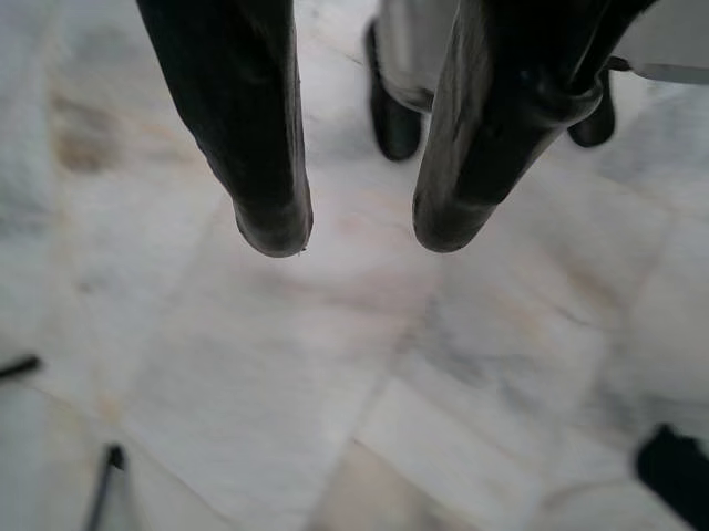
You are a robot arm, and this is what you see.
- the spot at <330, 205> depth (from camera) (millimetres): 607
- the spot at <332, 97> depth (from camera) (millimetres): 593
- the spot at <195, 368> depth (from camera) (millimetres): 622
- the spot at <260, 301> depth (from camera) (millimetres): 618
- the spot at <442, 362> depth (from camera) (millimetres): 625
- the spot at <53, 207> depth (from camera) (millimetres): 609
- point-to-point distance the spot at <195, 368>–the spot at <53, 207> (millimetres): 302
